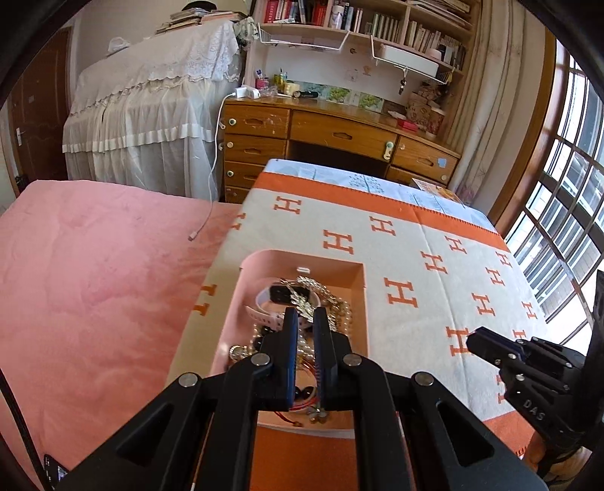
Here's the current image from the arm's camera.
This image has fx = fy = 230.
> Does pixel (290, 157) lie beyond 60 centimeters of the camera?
yes
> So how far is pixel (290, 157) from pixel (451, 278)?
roughly 97.5 centimeters
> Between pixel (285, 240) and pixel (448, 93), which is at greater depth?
pixel (448, 93)
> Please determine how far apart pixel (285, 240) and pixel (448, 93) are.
roughly 142.9 centimeters
